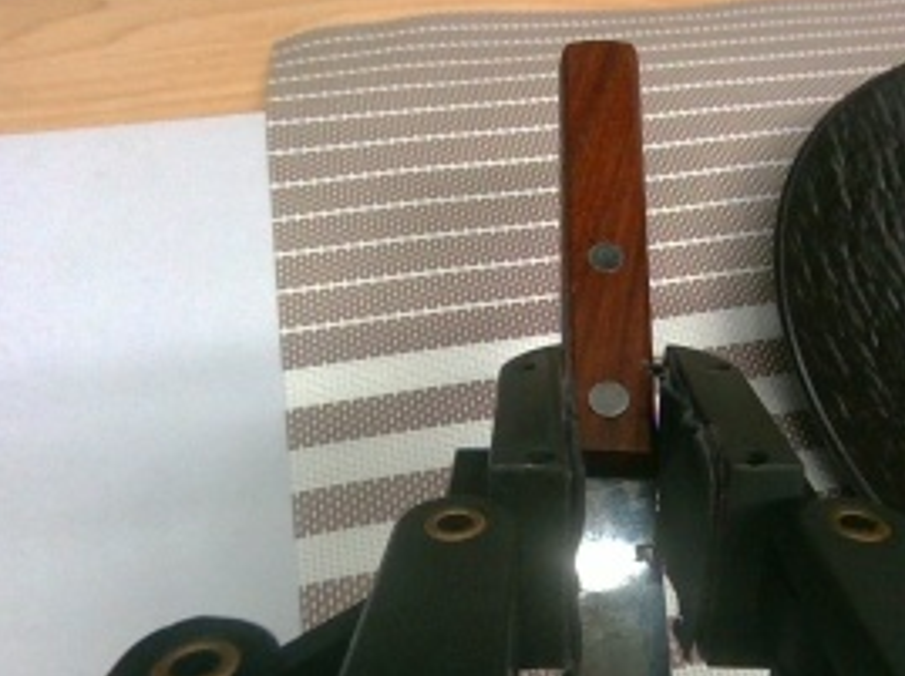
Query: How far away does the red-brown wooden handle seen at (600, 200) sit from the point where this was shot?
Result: Close to 11.6 cm.
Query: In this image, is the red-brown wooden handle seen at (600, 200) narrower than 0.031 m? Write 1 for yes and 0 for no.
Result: 1
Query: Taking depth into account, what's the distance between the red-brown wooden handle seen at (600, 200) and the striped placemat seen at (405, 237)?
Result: About 11.1 cm, straight-line.
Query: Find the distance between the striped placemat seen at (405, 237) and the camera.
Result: Somewhere near 21.4 cm.
